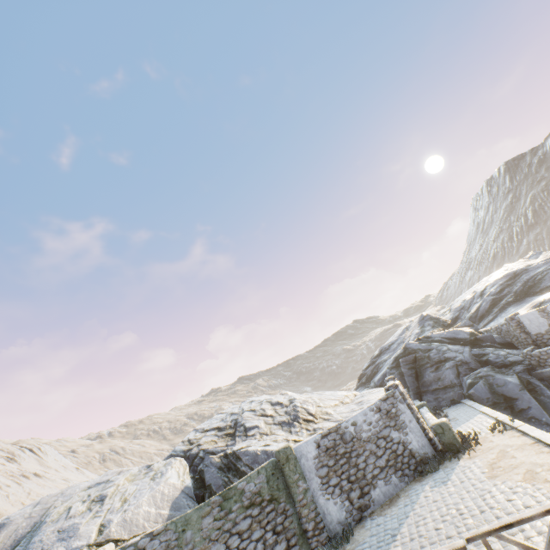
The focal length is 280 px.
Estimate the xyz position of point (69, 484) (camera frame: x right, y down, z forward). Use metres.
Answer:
(-29.14, 29.63, 38.94)

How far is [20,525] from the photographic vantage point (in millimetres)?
12156

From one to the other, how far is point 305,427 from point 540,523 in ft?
41.0

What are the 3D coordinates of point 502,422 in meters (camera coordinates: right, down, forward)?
(9.36, 6.07, 11.33)

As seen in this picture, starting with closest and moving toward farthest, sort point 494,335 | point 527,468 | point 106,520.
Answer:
1. point 527,468
2. point 106,520
3. point 494,335

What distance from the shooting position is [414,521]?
822cm

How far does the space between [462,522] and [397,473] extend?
388 cm

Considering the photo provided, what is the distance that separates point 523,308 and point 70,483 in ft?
195

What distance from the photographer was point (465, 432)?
41.8 ft

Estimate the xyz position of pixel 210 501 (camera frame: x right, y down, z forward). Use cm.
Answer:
(-219, 763, 927)

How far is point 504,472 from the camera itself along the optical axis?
8.33 m

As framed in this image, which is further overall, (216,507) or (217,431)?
(217,431)

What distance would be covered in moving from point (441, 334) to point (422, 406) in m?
7.23

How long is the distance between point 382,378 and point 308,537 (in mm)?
17797

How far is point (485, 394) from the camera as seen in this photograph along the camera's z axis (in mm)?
16359

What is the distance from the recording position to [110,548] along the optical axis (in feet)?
27.5

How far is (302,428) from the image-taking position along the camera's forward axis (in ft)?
55.6

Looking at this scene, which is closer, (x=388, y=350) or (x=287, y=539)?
(x=287, y=539)

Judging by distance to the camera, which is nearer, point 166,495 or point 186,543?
point 186,543

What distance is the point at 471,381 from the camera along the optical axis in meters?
17.4

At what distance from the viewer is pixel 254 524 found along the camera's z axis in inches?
361

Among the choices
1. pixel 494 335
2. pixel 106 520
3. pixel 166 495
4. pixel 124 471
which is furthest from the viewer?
pixel 494 335

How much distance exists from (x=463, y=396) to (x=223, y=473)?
1535 cm
